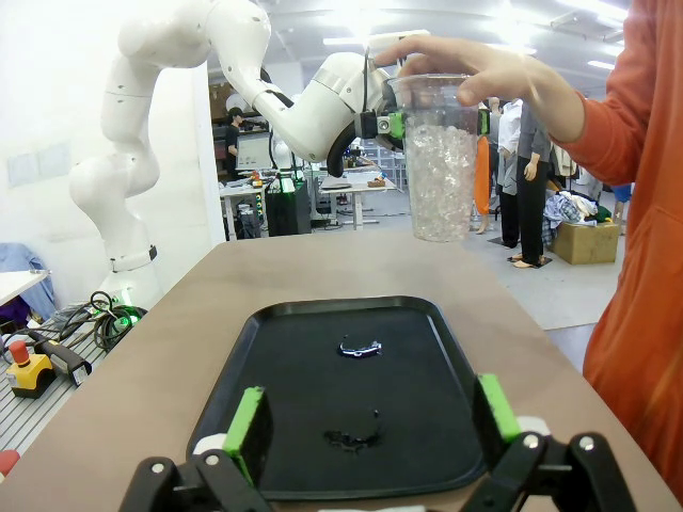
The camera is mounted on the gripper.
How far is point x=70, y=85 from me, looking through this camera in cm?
Close to 160.1 centimetres.
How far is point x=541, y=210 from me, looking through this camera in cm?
Close to 286.3 centimetres.
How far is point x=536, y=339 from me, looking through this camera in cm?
Close to 39.8 centimetres.
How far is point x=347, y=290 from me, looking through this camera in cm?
Close to 61.2 centimetres.
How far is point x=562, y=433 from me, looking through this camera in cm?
Close to 26.0 centimetres.
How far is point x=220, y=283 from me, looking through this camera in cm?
Close to 69.9 centimetres.
